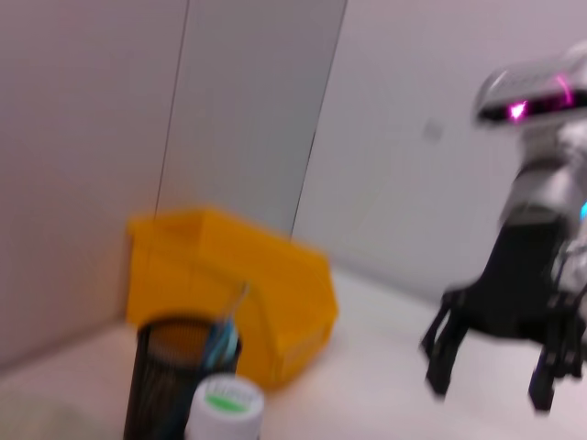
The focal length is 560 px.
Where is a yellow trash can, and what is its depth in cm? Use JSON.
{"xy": [194, 257], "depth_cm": 57.2}
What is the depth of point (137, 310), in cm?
63.2
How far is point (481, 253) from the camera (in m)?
0.912
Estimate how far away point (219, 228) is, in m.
0.722
